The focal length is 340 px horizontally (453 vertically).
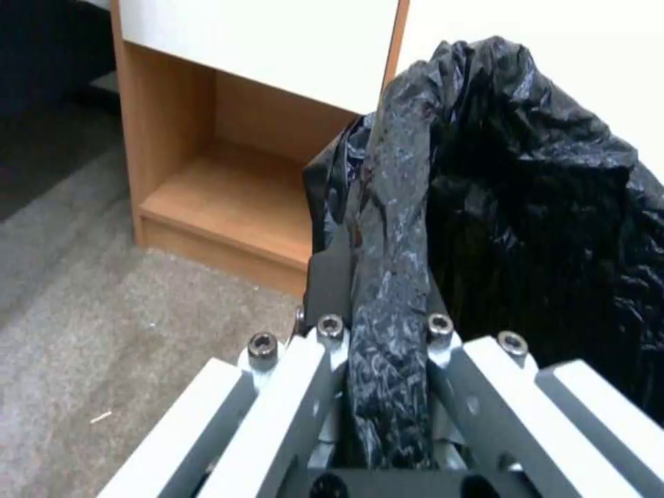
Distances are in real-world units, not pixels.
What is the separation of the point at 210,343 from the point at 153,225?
0.692 feet

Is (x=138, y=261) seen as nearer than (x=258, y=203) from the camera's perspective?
Yes

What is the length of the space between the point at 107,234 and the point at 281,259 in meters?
0.332

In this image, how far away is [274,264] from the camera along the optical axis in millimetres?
599

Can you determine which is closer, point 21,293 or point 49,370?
point 49,370

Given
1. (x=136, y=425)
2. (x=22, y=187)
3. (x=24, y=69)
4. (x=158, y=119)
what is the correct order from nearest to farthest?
(x=136, y=425) < (x=24, y=69) < (x=158, y=119) < (x=22, y=187)

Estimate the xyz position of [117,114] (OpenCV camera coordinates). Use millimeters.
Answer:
(-585, -275, 923)

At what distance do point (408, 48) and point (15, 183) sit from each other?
29.81 inches

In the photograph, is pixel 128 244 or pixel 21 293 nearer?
pixel 21 293

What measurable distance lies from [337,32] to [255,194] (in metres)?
0.328

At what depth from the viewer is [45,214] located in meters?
0.625

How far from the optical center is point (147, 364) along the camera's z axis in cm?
47.3

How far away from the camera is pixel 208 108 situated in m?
0.752

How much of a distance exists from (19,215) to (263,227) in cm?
44.1

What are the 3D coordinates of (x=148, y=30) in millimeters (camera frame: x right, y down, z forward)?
(-253, -226, 466)

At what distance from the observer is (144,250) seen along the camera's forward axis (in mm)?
614

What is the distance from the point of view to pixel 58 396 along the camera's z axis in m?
0.420

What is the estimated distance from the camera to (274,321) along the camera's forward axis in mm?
575

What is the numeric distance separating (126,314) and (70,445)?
0.162 meters

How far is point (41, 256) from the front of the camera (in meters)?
0.557

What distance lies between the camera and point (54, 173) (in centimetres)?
70.9

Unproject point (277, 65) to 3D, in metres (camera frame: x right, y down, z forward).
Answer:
(-0.073, -0.185, 0.456)

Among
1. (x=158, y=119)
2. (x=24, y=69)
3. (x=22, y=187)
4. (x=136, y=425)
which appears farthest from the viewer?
(x=22, y=187)
